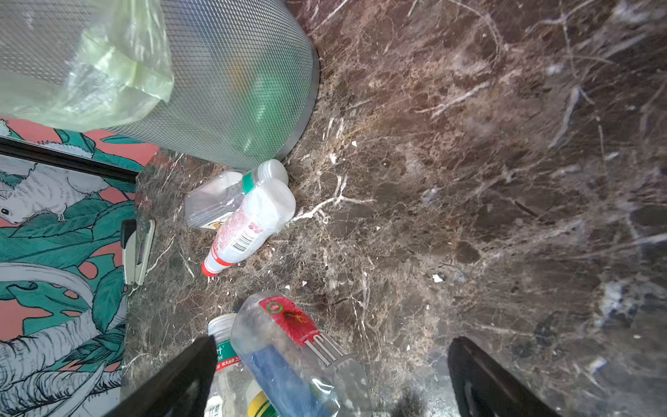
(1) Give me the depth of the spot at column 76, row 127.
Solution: 0.194 metres.
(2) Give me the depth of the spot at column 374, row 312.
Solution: 0.224 metres.
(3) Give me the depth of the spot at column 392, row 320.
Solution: 0.213 metres.
